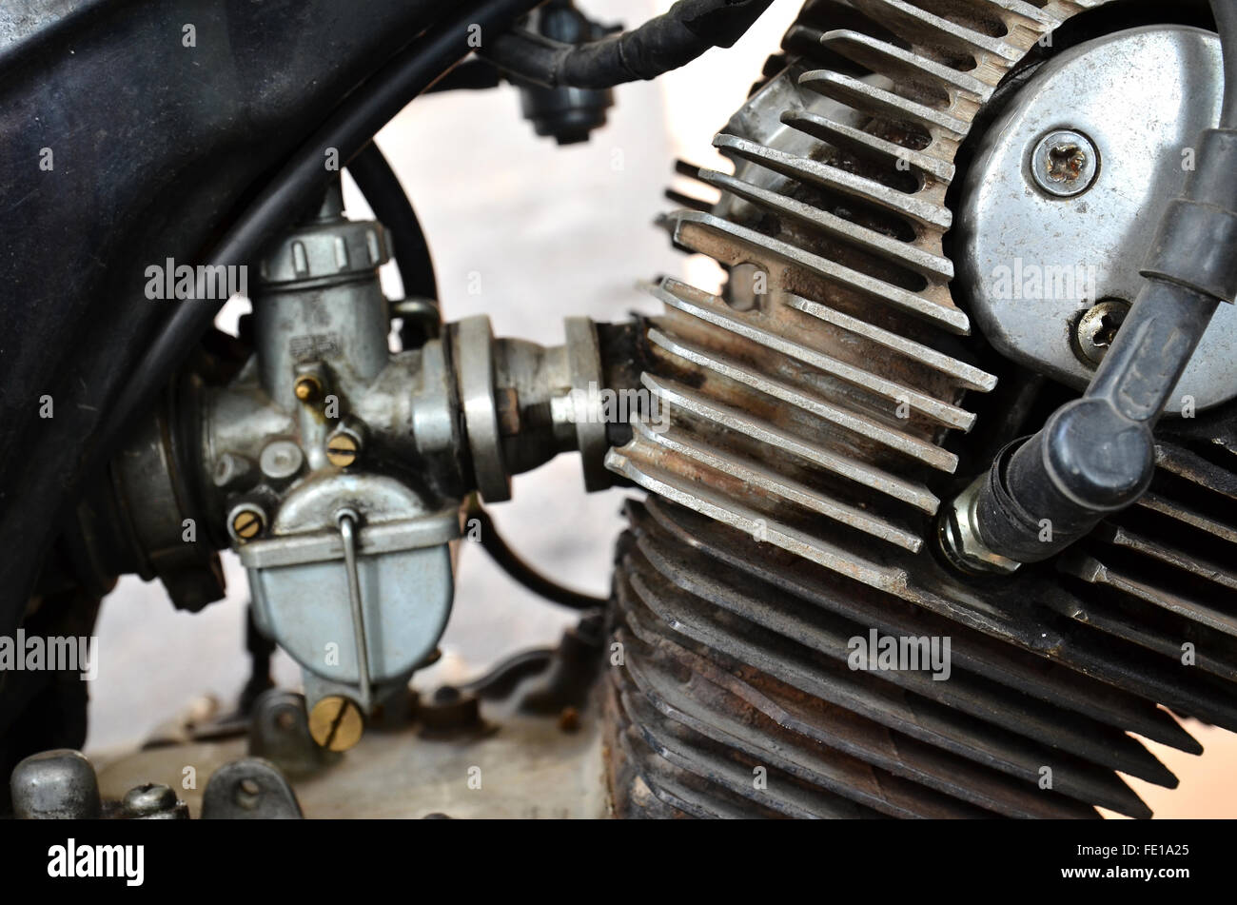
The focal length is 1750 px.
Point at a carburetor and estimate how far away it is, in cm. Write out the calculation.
Pixel: (344, 462)
Edges: (99, 573), (589, 321)
Size in pixels = √((589 - 99)² + (573 - 321)²) = 551 px
Physical size ≈ 13.0 cm
Distance = focal length · physical size / size in pixels = 1750 · 13.0 / 551 = 41.3 cm
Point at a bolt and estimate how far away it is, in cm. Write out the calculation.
Pixel: (54, 786)
Edges: (9, 785), (98, 789)
Size in pixels = √((98 - 9)² + (789 - 785)²) = 89 px
Physical size ≈ 1.9 cm
Distance = focal length · physical size / size in pixels = 1750 · 1.9 / 89 = 37.4 cm
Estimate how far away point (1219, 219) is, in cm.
33.3
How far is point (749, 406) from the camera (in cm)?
38.2
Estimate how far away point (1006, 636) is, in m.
0.381
